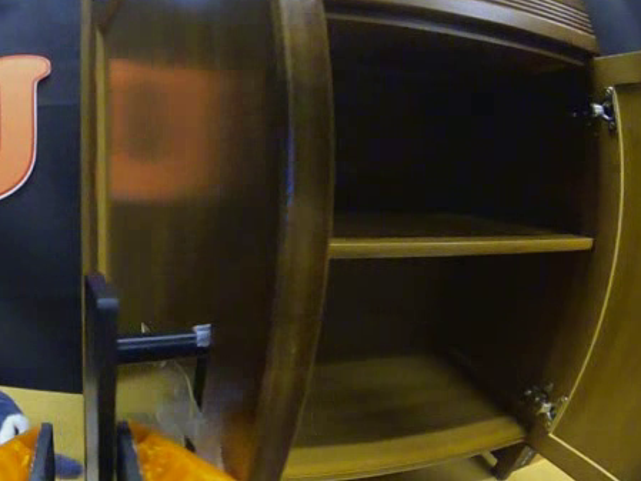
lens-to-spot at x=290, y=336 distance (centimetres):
12.3
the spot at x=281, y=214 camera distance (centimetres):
11.7
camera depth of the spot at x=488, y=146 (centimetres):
70.6
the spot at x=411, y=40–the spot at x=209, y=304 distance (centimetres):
38.2
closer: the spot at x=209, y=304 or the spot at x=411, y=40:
spot at x=209, y=304
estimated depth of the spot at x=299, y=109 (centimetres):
11.2
